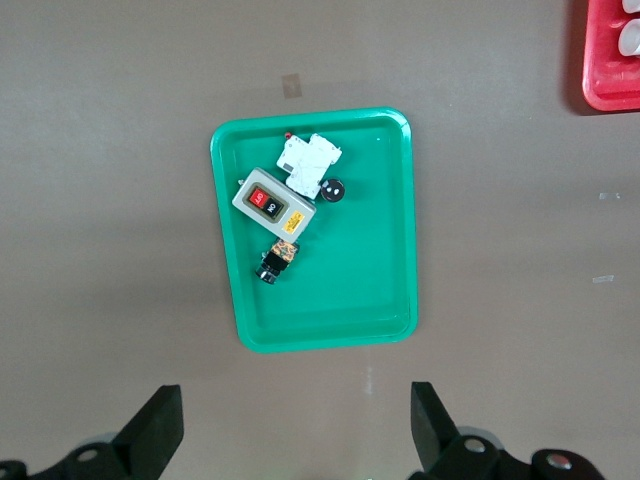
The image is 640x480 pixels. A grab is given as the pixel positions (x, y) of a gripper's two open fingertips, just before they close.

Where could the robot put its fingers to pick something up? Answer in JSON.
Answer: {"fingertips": [[314, 194], [349, 181]]}

